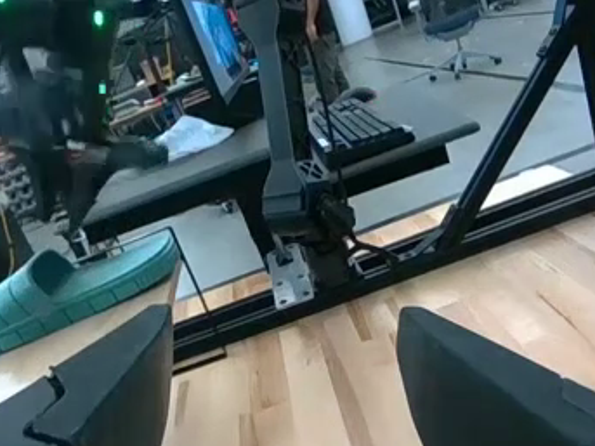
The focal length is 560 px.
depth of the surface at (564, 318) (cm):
55.7
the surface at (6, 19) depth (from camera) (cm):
39.6
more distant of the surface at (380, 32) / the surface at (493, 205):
surface at (380, 32)
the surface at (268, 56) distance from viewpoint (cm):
65.2
